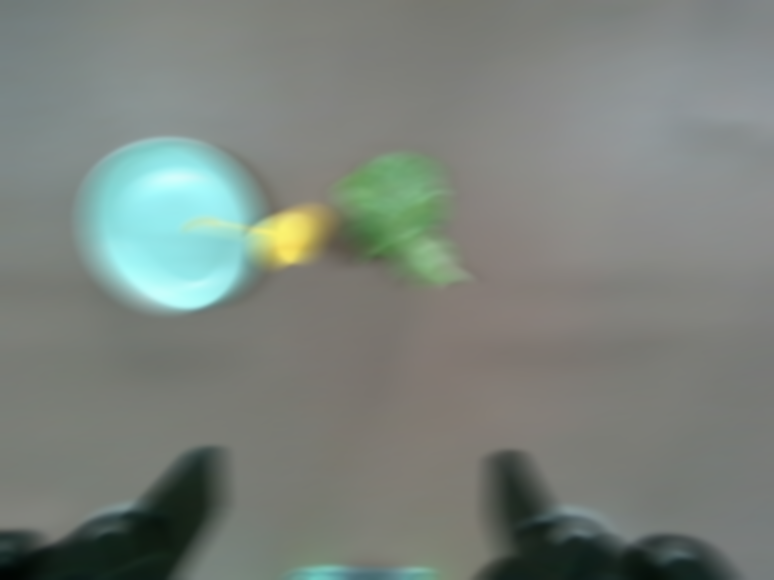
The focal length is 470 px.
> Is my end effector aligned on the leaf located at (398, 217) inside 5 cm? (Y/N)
N
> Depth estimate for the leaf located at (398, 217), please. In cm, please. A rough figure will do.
54
